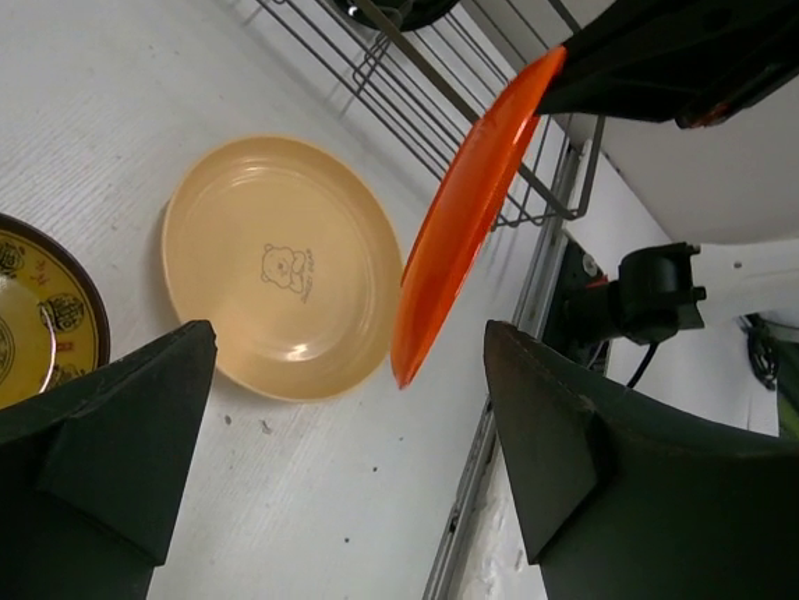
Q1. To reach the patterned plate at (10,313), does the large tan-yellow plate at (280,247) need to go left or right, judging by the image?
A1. Left

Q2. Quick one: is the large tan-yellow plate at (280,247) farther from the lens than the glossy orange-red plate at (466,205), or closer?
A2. Farther

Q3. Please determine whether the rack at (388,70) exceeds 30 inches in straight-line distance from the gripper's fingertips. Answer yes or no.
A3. No

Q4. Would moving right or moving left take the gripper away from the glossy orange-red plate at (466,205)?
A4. Left

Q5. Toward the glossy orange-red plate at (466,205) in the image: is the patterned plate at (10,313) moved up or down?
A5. Up

